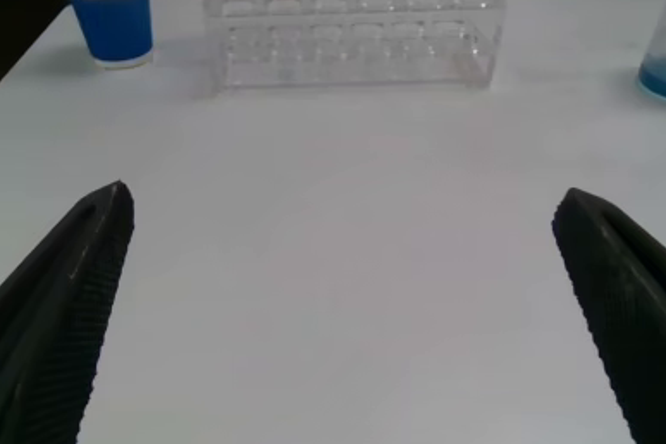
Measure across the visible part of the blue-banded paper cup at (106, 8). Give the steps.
Physical span ≈ 6.3 cm
Edge pixels: (75, 14), (148, 1)
Span in the image = √((148 - 75)² + (14 - 1)²) = 74 px
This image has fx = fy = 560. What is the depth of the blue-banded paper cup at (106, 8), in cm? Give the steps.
Depth = focal length · physical span / span in the image = 560 · 6.3 / 74 = 47.7 cm
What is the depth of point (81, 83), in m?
0.496
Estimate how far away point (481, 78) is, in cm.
46.9
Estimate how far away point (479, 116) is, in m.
0.433
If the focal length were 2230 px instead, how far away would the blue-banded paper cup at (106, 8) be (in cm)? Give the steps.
Depth = focal length · physical span / span in the image = 2230 · 6.3 / 74 = 189.9 cm
